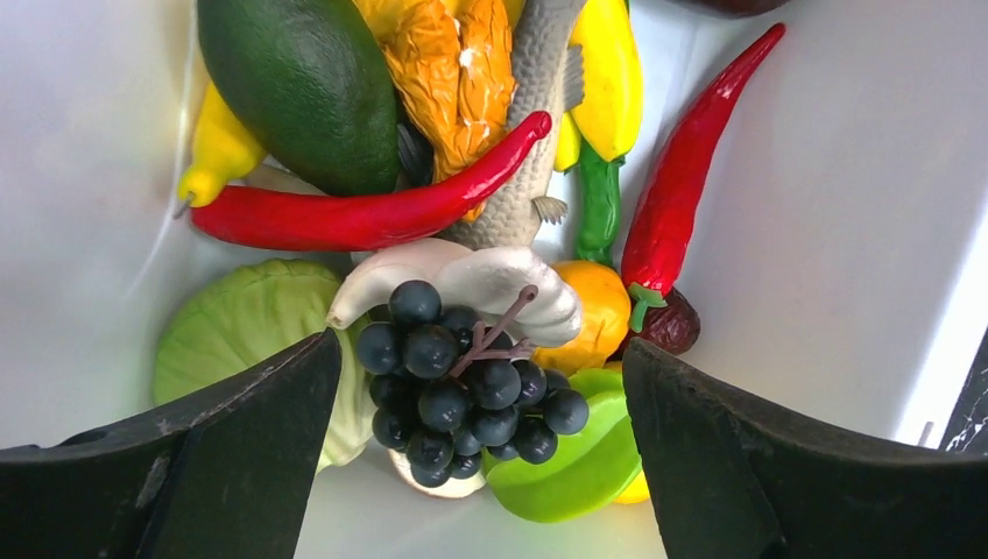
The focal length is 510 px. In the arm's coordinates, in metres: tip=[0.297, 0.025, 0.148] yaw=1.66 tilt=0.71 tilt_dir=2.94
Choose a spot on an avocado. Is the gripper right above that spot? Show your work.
Avocado: at (293, 57)
Where the gripper would land: (462, 324)
Gap right in the picture ≈ -0.051 m
Gap up in the picture ≈ 0.089 m
Picture right, in the arm's axes = (cos(yaw), sin(yaw)) = (cos(1.66), sin(1.66)) = (-0.089, 0.996)
Picture up, in the arm's axes = (-sin(yaw), cos(yaw)) = (-0.996, -0.089)
Move = gap right × picture right + gap up × picture up = -0.051 × (-0.089, 0.996) + 0.089 × (-0.996, -0.089) = (-0.084, -0.059) m
New position = tip + move = (0.297, 0.025) + (-0.084, -0.059) = (0.213, -0.034) m
Length of the move = √((-0.084)² + (-0.059)²) = 0.103 m
Lined up (within 0.02 m)? 0.103 ≥ 0.02, so no
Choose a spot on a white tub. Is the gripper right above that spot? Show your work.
White tub: at (834, 280)
Where the gripper would land: (462, 324)
Gap right in the picture ≈ 0.164 m
Gap up in the picture ≈ 0.007 m
Picture right, in the arm's axes = (cos(yaw), sin(yaw)) = (cos(1.66), sin(1.66)) = (-0.089, 0.996)
Picture up, in the arm's axes = (-sin(yaw), cos(yaw)) = (-0.996, -0.089)
Move = gap right × picture right + gap up × picture up = 0.164 × (-0.089, 0.996) + 0.007 × (-0.996, -0.089) = (-0.022, 0.163) m
New position = tip + move = (0.297, 0.025) + (-0.022, 0.163) = (0.275, 0.188) m
Length of the move = √((-0.022)² + 0.163²) = 0.164 m
Lined up (within 0.02 m)? 0.164 ≥ 0.02, so no
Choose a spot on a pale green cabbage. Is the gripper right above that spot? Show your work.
Pale green cabbage: at (259, 309)
Where the gripper would land: (462, 324)
Gap right in the picture ≈ -0.072 m
Gap up in the picture ≈ 0.000 m
Picture right, in the arm's axes = (cos(yaw), sin(yaw)) = (cos(1.66), sin(1.66)) = (-0.089, 0.996)
Picture up, in the arm's axes = (-sin(yaw), cos(yaw)) = (-0.996, -0.089)
Move = gap right × picture right + gap up × picture up = -0.072 × (-0.089, 0.996) + 0.000 × (-0.996, -0.089) = (0.006, -0.072) m
New position = tip + move = (0.297, 0.025) + (0.006, -0.072) = (0.303, -0.047) m
Length of the move = √(0.006² + (-0.072)²) = 0.072 m
Lined up (within 0.02 m)? 0.072 ≥ 0.02, so no
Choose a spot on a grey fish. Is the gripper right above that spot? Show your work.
Grey fish: at (547, 64)
Where the gripper would land: (462, 324)
Gap right in the picture ≈ 0.046 m
Gap up in the picture ≈ 0.096 m
Picture right, in the arm's axes = (cos(yaw), sin(yaw)) = (cos(1.66), sin(1.66)) = (-0.089, 0.996)
Picture up, in the arm's axes = (-sin(yaw), cos(yaw)) = (-0.996, -0.089)
Move = gap right × picture right + gap up × picture up = 0.046 × (-0.089, 0.996) + 0.096 × (-0.996, -0.089) = (-0.100, 0.037) m
New position = tip + move = (0.297, 0.025) + (-0.100, 0.037) = (0.197, 0.062) m
Length of the move = √((-0.100)² + 0.037²) = 0.107 m
Lined up (within 0.02 m)? 0.107 ≥ 0.02, so no
